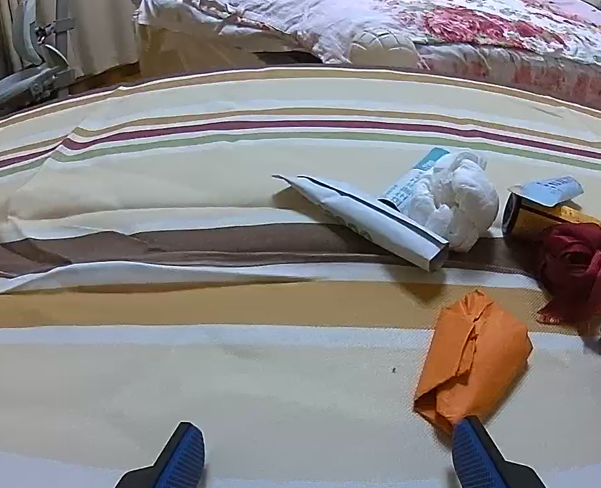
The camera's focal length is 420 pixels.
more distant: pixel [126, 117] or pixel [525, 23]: pixel [525, 23]
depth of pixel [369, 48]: 47.4cm
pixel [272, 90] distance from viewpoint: 33.2cm
